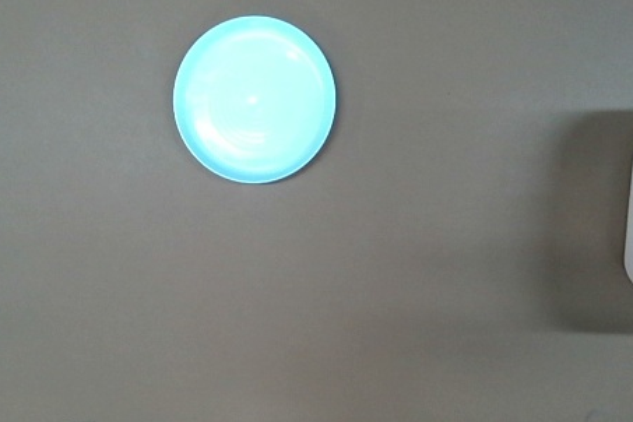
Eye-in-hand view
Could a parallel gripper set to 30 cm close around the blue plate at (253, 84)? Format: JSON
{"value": true}
